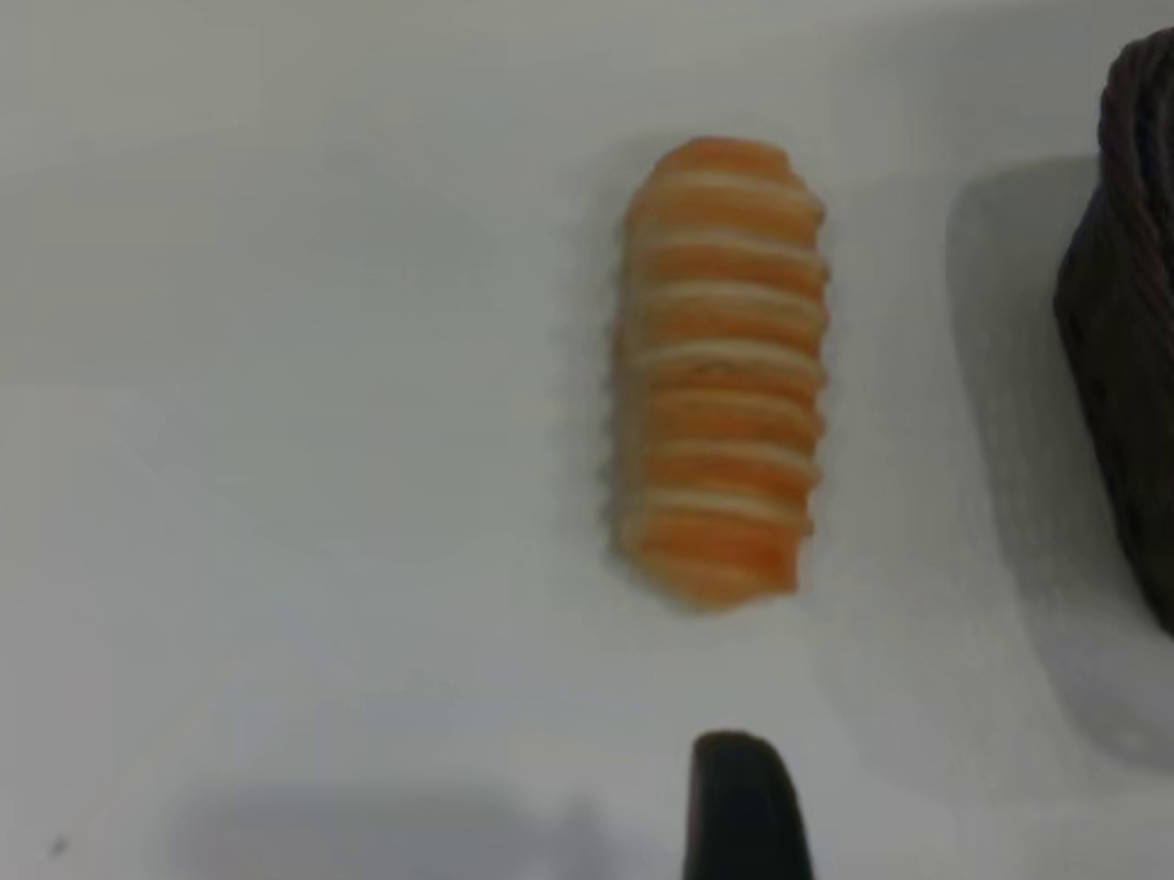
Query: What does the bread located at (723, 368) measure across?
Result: The span of the bread located at (723, 368) from edge to edge is 6.5 centimetres.
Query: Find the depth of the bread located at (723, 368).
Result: In camera coordinates, the bread located at (723, 368) has a depth of 41.6 centimetres.
